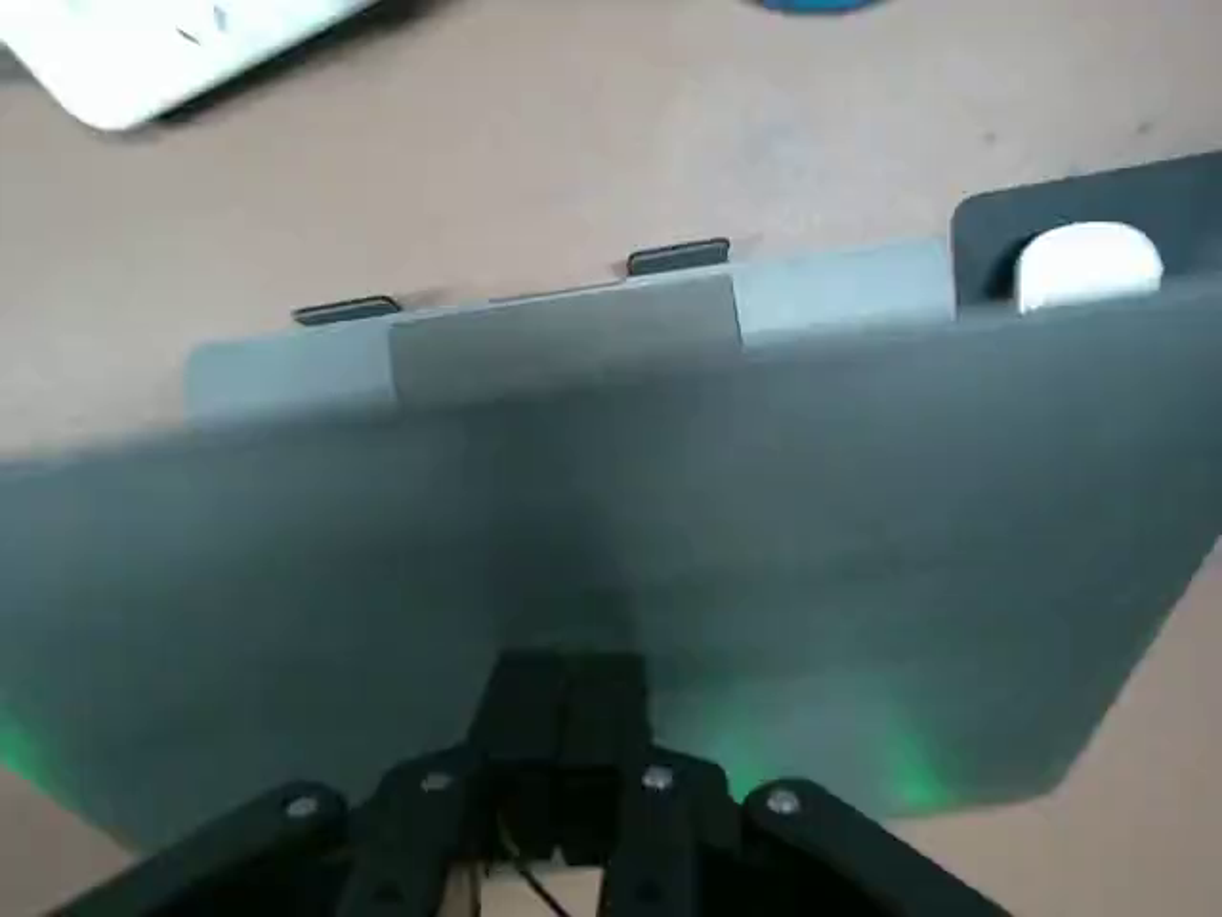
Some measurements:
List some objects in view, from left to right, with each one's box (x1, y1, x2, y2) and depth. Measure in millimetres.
1. black mouse pad: [951, 153, 1222, 306], 302 mm
2. white computer mouse: [1016, 222, 1165, 313], 287 mm

